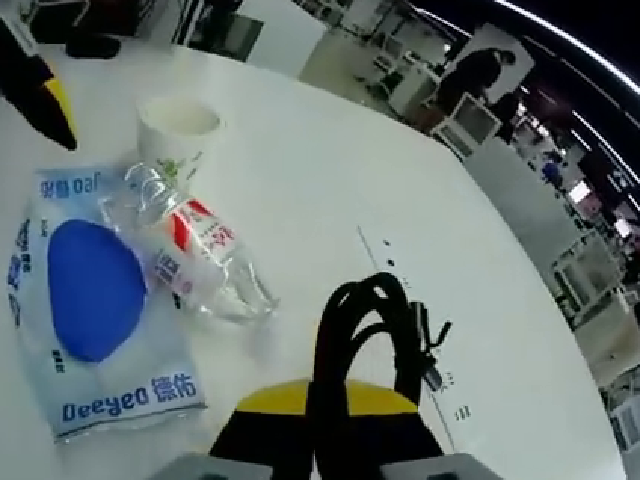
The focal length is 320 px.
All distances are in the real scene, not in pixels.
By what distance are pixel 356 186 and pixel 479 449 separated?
39.1cm

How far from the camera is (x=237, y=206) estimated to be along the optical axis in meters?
0.320

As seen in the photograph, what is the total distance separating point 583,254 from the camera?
6.820 feet

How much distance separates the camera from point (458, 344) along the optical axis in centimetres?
35.0

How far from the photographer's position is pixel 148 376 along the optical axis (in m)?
0.162

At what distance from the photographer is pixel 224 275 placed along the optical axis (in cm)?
19.8

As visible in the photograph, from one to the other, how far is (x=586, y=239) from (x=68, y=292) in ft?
10.336

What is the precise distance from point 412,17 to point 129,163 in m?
5.751

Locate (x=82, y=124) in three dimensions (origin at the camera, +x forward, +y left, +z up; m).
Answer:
(0.272, 0.273, 0.133)

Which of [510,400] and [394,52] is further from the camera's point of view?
[394,52]

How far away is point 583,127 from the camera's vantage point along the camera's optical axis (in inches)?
136.48

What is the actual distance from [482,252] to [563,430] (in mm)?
382

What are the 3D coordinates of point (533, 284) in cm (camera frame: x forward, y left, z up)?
(63.3, -51.0, -10.6)

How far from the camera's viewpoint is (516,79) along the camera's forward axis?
400.0 cm

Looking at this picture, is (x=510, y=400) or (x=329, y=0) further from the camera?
(x=329, y=0)

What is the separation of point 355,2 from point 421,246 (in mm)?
5639

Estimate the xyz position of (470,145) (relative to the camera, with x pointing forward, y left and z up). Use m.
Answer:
(2.497, -1.318, 0.833)

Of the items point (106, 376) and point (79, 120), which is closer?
point (106, 376)

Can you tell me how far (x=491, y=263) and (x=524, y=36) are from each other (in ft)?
17.845

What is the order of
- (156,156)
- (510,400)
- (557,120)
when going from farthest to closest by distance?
1. (557,120)
2. (510,400)
3. (156,156)

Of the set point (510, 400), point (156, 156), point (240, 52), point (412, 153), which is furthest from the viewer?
point (240, 52)

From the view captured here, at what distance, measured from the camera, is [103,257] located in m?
0.197

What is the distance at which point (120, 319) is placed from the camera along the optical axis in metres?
0.178
